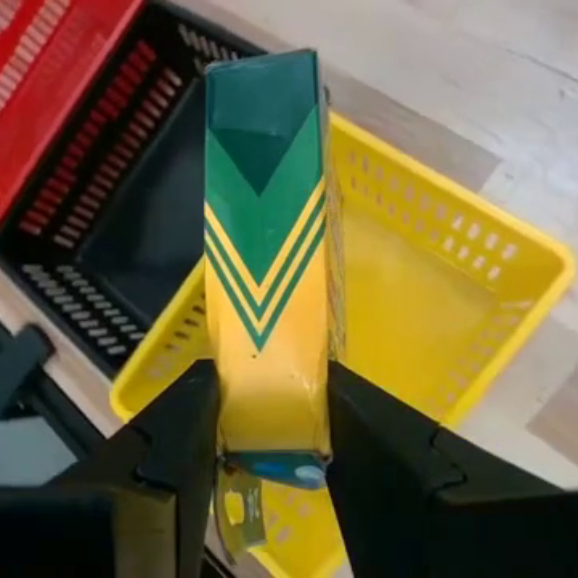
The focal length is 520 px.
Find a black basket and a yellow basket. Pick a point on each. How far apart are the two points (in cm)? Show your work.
Black basket: at (97, 238), depth: about 30.9 cm
Yellow basket: at (458, 275), depth: about 23.1 cm
Gap across the image: about 17.9 cm
Depth gap = 30.9 - 23.1 = 7.8 cm
Distance = sqrt(gap across the image^2 + depth gap^2) = sqrt(17.9^2 + 7.8^2) = 19.5 cm
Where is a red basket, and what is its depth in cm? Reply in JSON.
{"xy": [21, 53], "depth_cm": 32.9}
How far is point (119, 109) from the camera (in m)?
0.28
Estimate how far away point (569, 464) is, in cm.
20.8
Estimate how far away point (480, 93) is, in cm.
24.0
